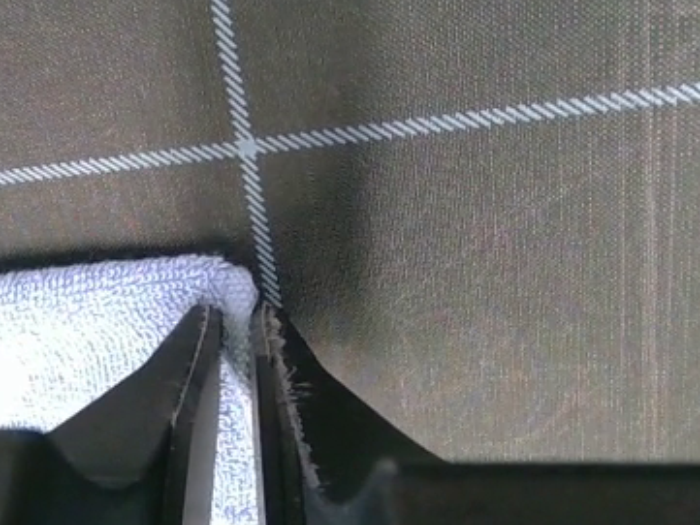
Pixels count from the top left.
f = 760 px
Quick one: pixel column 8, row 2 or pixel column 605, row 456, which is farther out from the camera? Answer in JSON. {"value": "pixel column 605, row 456"}
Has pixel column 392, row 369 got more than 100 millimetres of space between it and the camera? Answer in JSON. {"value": true}
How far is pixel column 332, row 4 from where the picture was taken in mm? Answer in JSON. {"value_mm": 125}
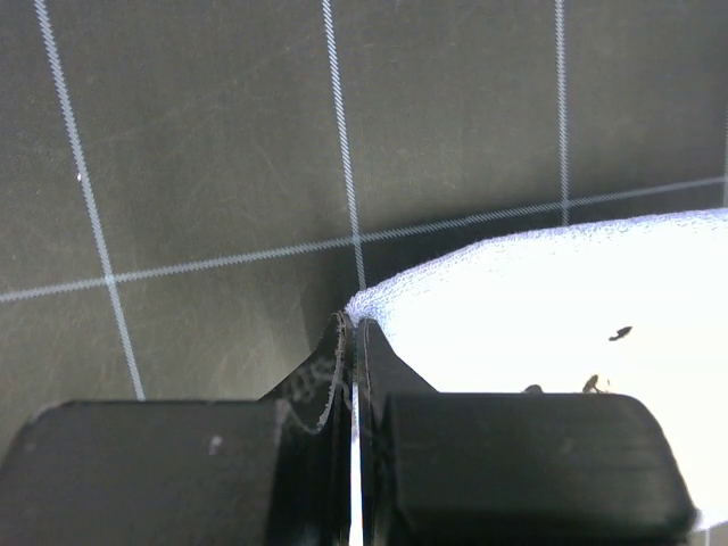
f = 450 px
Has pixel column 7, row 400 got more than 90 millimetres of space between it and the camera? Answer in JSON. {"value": true}
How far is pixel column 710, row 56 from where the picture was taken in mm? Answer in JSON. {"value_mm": 229}
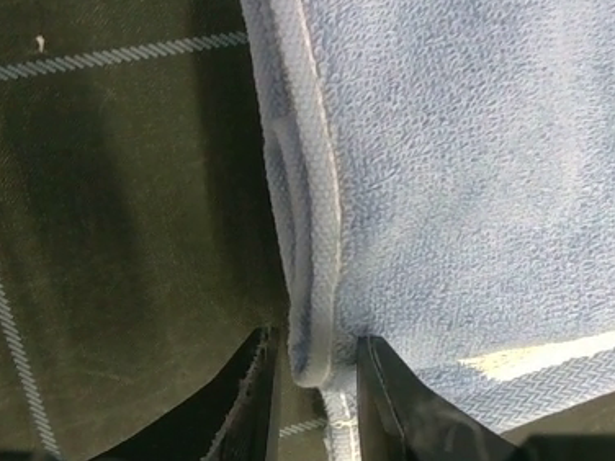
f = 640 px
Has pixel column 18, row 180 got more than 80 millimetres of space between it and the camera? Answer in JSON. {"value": true}
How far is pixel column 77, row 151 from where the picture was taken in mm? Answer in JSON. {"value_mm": 152}
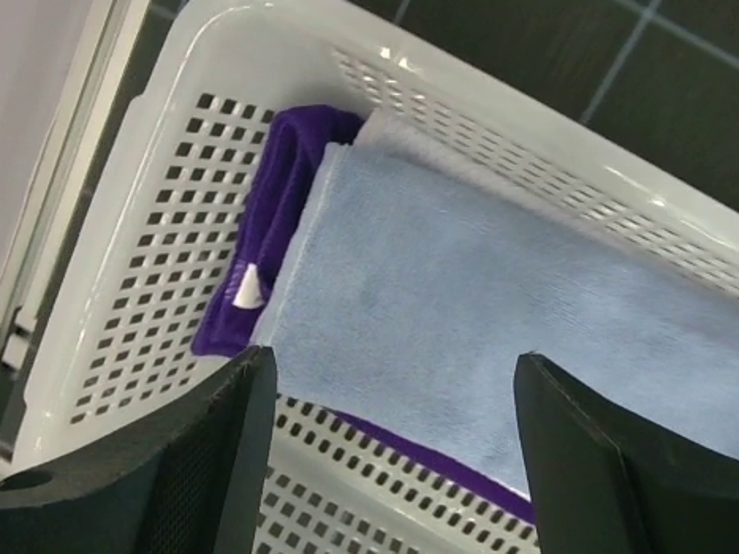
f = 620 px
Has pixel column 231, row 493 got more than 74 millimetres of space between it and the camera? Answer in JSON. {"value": true}
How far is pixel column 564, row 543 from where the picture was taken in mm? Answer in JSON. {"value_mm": 105}
